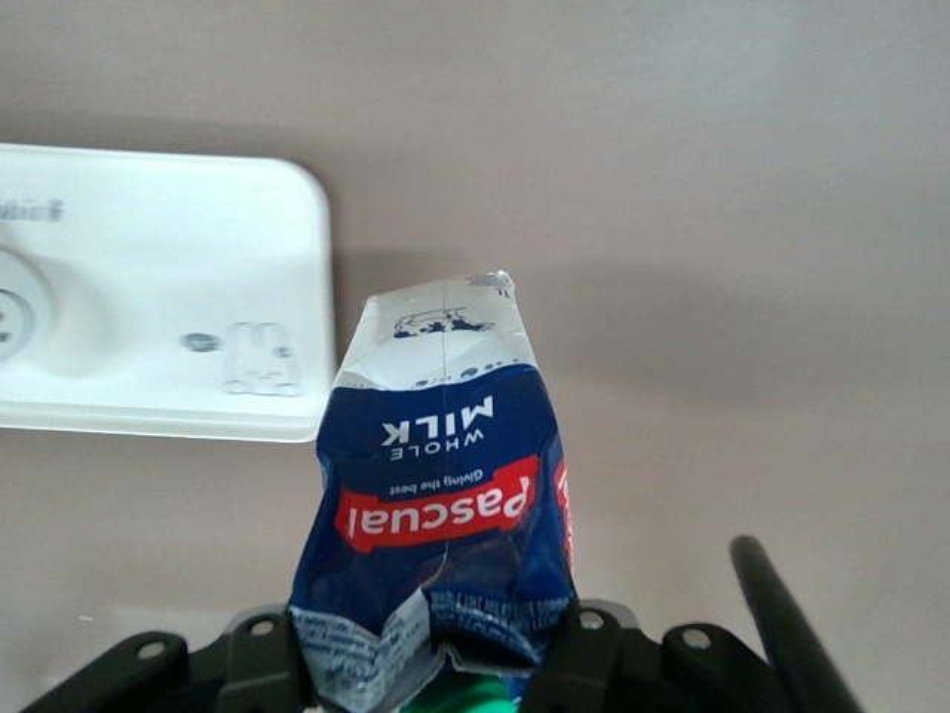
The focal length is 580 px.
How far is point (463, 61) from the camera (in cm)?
36.1
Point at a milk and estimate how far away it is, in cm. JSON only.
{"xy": [446, 476], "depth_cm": 12.5}
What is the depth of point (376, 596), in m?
0.105
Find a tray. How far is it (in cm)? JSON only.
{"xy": [149, 297], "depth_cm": 42.0}
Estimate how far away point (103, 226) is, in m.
0.398
